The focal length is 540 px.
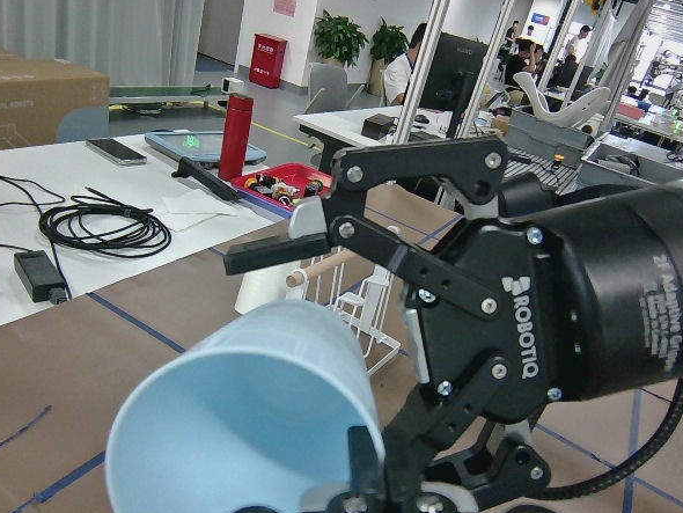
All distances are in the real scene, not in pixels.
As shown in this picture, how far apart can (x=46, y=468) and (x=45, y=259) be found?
462 mm

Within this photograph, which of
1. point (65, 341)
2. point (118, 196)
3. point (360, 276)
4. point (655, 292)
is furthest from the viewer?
point (118, 196)

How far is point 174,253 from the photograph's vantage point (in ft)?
3.390

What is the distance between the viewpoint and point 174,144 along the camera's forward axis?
147.8 centimetres

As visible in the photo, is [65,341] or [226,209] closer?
[65,341]

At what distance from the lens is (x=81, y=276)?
0.893 m

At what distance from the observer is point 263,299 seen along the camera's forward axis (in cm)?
64.1

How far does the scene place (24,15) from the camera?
3.284 meters

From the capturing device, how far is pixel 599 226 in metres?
0.190

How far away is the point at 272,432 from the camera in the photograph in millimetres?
211

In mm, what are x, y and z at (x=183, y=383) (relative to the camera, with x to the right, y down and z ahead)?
(-56, 45, 190)

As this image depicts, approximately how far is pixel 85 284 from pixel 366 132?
56.03 inches

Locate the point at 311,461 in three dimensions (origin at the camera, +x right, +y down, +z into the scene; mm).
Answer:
(-11, 79, 204)

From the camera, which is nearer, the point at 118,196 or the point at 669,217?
the point at 669,217

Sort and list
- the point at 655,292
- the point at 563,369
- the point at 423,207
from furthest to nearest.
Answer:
the point at 423,207, the point at 563,369, the point at 655,292

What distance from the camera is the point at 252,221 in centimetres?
124.4

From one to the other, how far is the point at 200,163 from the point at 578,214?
4.386 feet

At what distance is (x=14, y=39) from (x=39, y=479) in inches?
142.96

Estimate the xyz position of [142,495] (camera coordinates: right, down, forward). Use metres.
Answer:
(-0.062, 0.074, 0.166)

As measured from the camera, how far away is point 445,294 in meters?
0.192

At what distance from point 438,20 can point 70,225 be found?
0.906m

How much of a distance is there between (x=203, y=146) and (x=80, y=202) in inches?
18.65

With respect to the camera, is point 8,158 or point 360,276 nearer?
point 360,276
